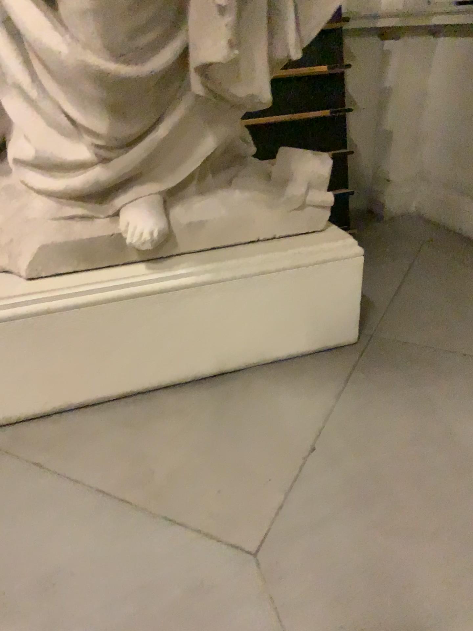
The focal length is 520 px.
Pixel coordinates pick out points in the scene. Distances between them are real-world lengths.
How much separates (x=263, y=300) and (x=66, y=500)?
40.0 inches

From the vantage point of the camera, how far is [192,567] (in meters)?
1.40

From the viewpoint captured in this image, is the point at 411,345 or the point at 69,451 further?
the point at 411,345

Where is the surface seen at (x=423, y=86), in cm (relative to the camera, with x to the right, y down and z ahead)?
(121, -143, 337)

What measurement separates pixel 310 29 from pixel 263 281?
2.91 feet

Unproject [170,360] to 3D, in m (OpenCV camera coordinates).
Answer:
(-0.26, 0.20, 2.09)

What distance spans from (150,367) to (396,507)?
40.6 inches

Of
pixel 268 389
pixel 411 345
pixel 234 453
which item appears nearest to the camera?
pixel 234 453

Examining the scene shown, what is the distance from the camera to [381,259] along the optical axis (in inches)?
125

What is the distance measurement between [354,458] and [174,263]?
95cm

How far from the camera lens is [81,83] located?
1550mm

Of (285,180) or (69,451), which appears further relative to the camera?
(285,180)

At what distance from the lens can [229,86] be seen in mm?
1544

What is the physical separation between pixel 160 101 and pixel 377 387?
51.6 inches

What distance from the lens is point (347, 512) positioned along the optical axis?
5.04ft

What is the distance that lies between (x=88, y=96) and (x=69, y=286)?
65 centimetres

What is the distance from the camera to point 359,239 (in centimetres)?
351

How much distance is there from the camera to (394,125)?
3.59 metres

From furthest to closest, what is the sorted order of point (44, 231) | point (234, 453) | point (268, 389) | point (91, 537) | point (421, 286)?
point (421, 286), point (268, 389), point (44, 231), point (234, 453), point (91, 537)

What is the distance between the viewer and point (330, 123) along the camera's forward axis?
335 centimetres

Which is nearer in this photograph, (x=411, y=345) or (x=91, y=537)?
(x=91, y=537)

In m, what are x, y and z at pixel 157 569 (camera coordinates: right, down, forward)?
(-0.21, 0.70, 1.40)

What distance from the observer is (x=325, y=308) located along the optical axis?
7.25ft
